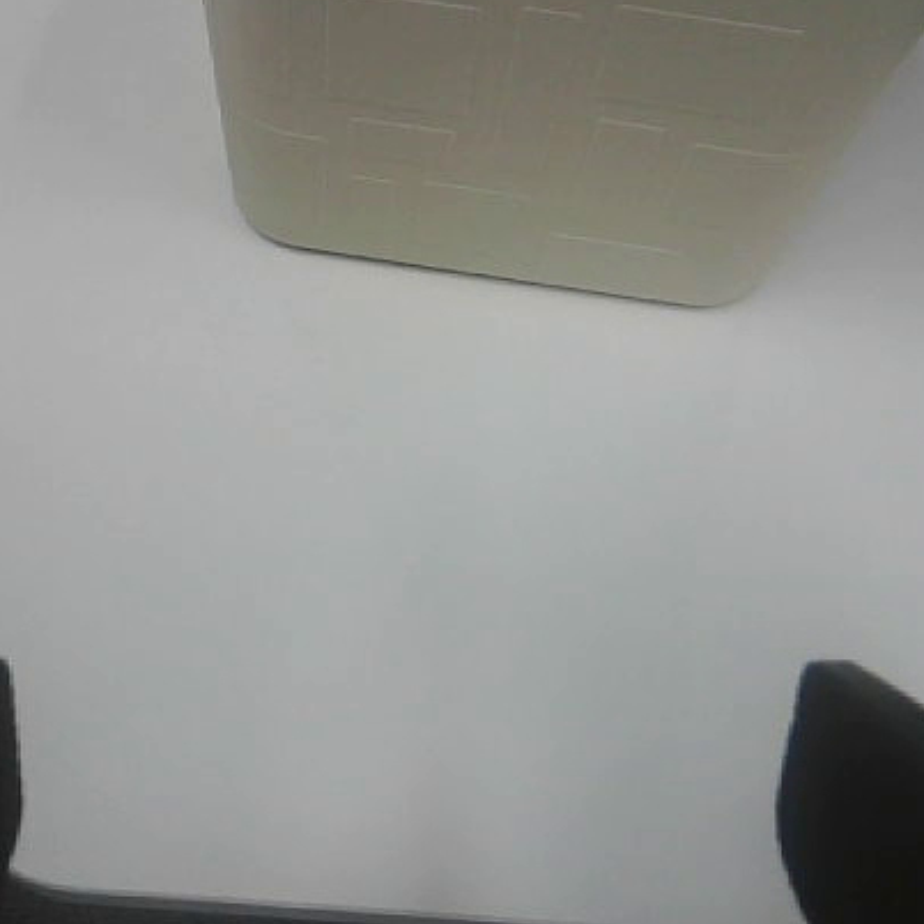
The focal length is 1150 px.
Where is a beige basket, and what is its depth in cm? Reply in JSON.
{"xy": [564, 93], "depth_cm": 36.7}
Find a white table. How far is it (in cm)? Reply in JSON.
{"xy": [357, 575], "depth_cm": 38.8}
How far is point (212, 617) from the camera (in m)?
0.376
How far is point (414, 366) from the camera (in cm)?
43.8
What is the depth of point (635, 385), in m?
0.442
